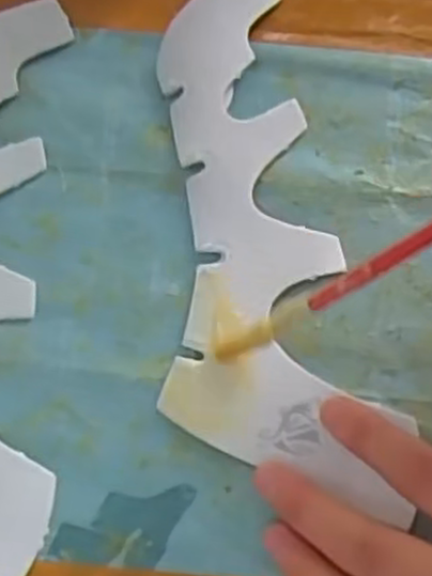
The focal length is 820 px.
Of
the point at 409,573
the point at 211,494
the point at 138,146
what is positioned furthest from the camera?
the point at 138,146

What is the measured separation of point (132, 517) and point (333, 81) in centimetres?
18.4

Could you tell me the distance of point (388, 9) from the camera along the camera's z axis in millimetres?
335

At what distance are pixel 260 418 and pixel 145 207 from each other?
9.2 cm

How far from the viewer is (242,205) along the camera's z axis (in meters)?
0.32

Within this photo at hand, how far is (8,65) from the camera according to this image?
1.113 ft

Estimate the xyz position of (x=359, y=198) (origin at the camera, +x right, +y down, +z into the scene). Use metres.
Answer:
(0.056, -0.035, 0.316)

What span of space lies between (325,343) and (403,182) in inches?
2.82

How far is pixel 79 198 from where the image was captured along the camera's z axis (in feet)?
1.07

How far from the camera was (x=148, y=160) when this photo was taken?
327 mm

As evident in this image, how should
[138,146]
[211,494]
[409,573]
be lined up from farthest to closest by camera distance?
[138,146] > [211,494] > [409,573]

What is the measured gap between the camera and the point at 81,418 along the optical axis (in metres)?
0.30

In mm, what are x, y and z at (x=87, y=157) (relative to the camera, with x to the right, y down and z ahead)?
(-51, -52, 331)

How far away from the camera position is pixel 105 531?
29.5cm

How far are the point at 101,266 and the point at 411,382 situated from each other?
12.4cm

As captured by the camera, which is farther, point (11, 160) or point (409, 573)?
point (11, 160)

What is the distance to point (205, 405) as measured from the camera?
0.30m

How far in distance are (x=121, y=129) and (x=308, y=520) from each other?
16.6 cm

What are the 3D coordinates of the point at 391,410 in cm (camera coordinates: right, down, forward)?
(6.3, 4.4, 29.4)

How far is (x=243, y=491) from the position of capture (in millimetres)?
294

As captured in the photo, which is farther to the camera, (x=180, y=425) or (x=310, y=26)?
(x=310, y=26)

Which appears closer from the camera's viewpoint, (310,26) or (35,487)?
(35,487)

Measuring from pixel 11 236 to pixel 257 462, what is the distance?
127 millimetres
